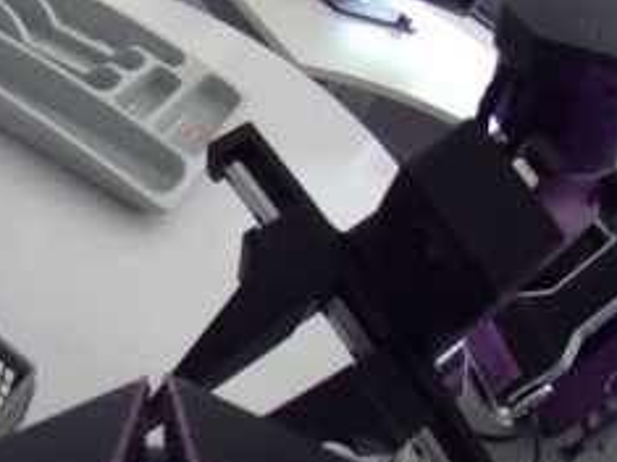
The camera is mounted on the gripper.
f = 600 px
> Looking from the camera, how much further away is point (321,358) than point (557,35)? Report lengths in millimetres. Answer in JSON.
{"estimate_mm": 388}
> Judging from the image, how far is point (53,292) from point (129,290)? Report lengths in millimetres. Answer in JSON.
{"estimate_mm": 67}
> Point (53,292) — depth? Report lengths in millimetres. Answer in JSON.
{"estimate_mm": 437}
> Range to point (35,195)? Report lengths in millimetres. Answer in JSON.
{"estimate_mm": 496}
